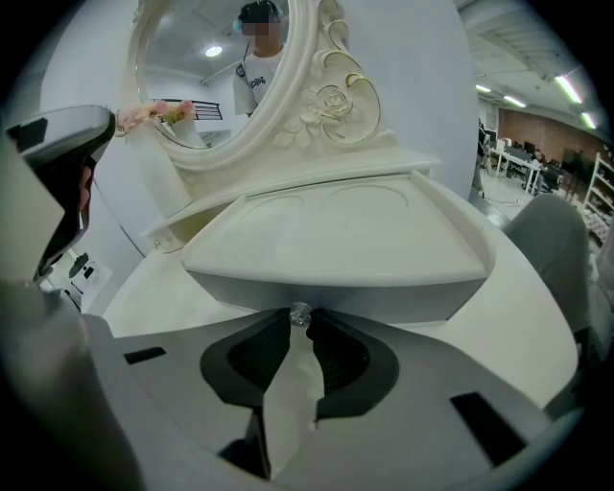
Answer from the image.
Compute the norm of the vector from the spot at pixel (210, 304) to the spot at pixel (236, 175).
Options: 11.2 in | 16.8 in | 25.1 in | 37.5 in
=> 11.2 in
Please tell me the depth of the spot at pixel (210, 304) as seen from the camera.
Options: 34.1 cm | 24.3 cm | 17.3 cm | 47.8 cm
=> 17.3 cm
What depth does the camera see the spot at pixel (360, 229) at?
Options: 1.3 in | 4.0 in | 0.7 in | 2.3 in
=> 4.0 in
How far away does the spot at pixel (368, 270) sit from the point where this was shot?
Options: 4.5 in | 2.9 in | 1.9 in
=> 2.9 in
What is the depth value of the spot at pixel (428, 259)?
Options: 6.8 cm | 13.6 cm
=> 6.8 cm
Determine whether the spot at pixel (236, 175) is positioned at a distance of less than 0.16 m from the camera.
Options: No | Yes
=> No
